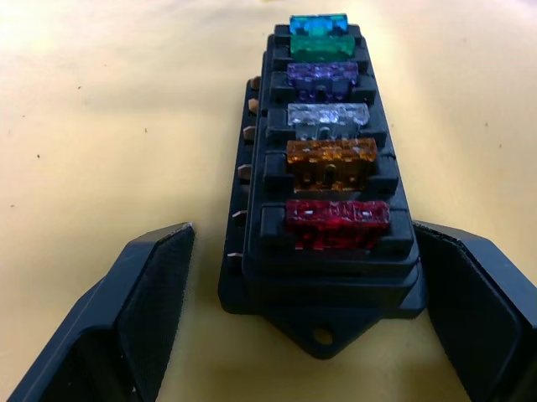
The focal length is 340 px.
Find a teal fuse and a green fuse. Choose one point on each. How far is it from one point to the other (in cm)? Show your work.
Teal fuse: at (327, 24), depth ≈ 12.1 cm
Green fuse: at (306, 48), depth ≈ 11.5 cm
Difference in the image plane ≈ 1.4 cm
Depth difference = 12.1 - 11.5 = 0.6 cm
Total distance = √(difference in the image plane² + depth difference²) = √(1.4² + 0.6²) = 1.5 cm
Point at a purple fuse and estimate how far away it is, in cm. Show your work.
Position in the image: (317, 81)
Edges: (289, 83), (357, 81)
Span in pixels = √((357 - 289)² + (83 - 81)²) = 68 px
Actual span ≈ 2.2 cm
Distance = focal length × actual span / span in pixels = 340 × 2.2 / 68 = 11.0 cm
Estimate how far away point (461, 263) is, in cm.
7.3
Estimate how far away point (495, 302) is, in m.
0.062
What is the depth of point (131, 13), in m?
0.191
